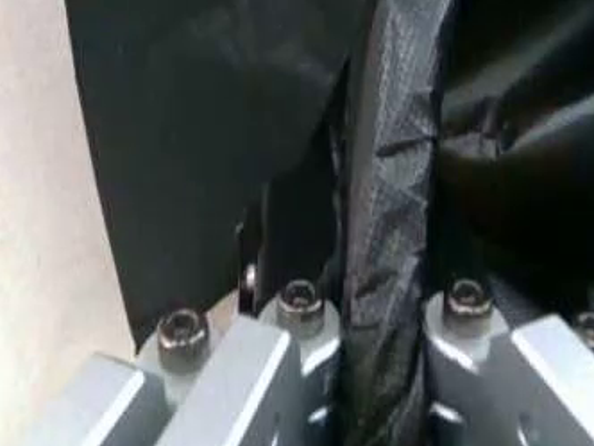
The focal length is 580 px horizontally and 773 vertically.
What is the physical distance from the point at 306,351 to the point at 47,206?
0.229 meters

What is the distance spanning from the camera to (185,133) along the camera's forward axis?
0.840ft

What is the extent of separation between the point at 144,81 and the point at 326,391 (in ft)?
0.559

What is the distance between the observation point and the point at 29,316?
0.987ft

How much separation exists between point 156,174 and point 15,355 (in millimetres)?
122

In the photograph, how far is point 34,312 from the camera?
301 mm

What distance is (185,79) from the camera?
0.833 ft

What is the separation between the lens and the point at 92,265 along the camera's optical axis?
0.306 meters

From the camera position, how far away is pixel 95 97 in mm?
222

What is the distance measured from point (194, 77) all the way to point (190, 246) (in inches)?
2.25

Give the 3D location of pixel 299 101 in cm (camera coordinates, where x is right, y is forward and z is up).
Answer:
(0.1, 30.1, 4.8)

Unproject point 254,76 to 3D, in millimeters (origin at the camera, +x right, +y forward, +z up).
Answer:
(-21, 283, 54)

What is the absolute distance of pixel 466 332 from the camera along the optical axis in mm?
93

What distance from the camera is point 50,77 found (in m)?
0.265

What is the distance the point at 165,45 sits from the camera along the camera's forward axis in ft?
0.799

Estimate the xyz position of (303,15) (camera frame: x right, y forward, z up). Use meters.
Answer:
(0.003, 0.293, 0.080)
